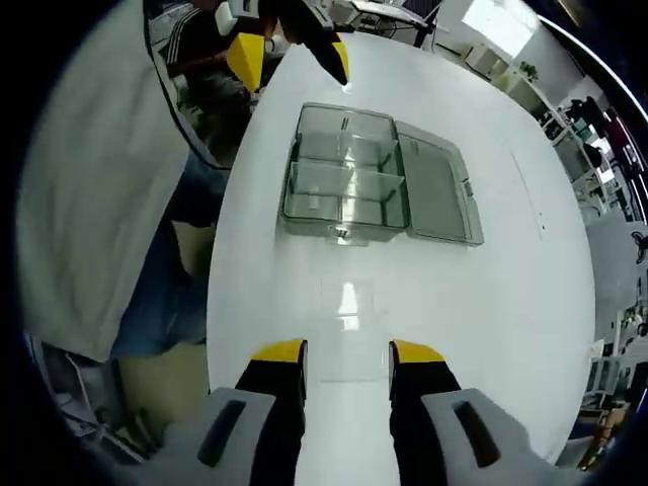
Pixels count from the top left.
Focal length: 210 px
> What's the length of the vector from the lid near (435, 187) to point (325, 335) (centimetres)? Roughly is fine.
22
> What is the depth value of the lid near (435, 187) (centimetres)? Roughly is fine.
25
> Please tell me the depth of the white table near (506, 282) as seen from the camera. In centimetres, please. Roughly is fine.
26
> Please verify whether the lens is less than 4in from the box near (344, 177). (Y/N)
N
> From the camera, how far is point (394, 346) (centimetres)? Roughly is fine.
10
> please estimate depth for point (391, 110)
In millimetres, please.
309
